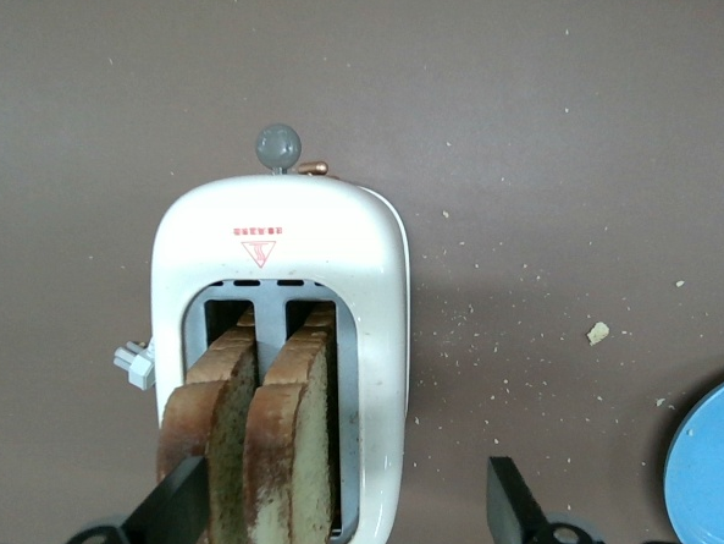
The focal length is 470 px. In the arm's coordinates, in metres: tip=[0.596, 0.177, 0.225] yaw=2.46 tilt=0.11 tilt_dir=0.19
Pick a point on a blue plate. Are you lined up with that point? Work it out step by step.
Blue plate: at (714, 468)
Spot straight below the gripper: (368, 388)
Offset right in the picture: about 0.273 m
Offset up in the picture: about -0.134 m
Picture right, in the arm's axes = (cos(yaw), sin(yaw)) = (cos(2.46), sin(2.46)) = (-0.777, 0.630)
Picture up, in the arm's axes = (-sin(yaw), cos(yaw)) = (-0.630, -0.777)
Move = offset right * picture right + offset up * picture up = 0.273 * (-0.777, 0.630) + (-0.134) * (-0.630, -0.777) = (-0.128, 0.276) m
New position = tip + move = (0.596, 0.177) + (-0.128, 0.276) = (0.468, 0.453) m
Length of the move = sqrt((-0.128)^2 + 0.276^2) = 0.304 m
Lined up (within 0.02 m)? 0.304 >= 0.02, so no
